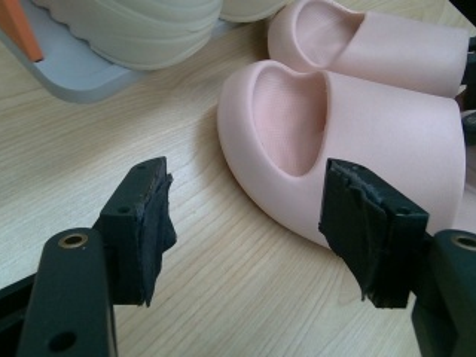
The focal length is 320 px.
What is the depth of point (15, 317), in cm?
6.3
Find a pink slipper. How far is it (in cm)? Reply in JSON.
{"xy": [390, 49], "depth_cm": 22.2}
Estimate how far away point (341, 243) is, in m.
0.094
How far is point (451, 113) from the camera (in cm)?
18.0
